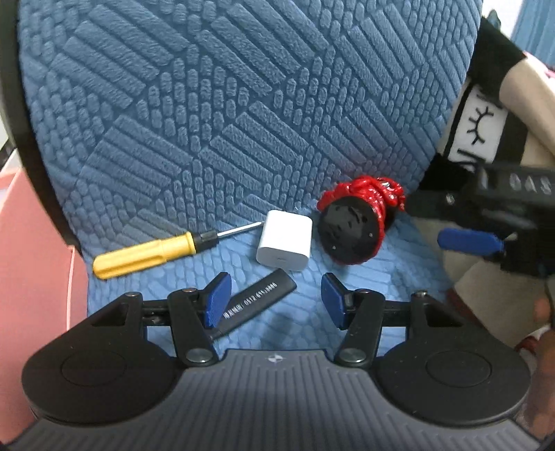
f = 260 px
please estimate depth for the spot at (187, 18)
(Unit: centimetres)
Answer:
Around 11 cm.
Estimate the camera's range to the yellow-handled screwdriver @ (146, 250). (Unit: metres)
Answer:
Around 0.19 m.
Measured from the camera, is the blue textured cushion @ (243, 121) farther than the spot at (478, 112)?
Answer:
No.
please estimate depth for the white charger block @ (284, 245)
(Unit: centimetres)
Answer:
Around 20 cm.
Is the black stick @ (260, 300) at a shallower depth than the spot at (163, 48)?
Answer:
No.
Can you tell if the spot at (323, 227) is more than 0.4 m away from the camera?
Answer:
No.
